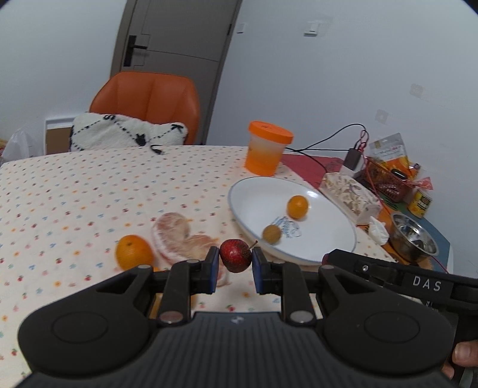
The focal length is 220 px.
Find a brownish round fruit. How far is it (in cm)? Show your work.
Location: (271, 233)
Opposite edges: (264, 228), (279, 239)
Size in pixels = sqrt((279 - 264)**2 + (239 - 228)**2) = 19 px
Real size ~ 2.5 cm
Depth = focal length * real size / size in pixels = 220 * 2.5 / 19 = 28.9 cm
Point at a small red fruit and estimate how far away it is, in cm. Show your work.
Location: (234, 252)
Opposite edges: (229, 239), (242, 271)
Size in pixels = sqrt((242 - 229)**2 + (271 - 239)**2) = 35 px
Real size ~ 2.3 cm
Depth = focal length * real size / size in pixels = 220 * 2.3 / 35 = 14.5 cm
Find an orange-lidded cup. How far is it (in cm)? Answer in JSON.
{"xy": [269, 139], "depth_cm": 45.5}
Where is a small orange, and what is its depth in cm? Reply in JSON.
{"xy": [133, 251], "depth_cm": 19.9}
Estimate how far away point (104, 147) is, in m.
0.697
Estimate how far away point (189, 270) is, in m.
0.095
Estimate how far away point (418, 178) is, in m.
0.635
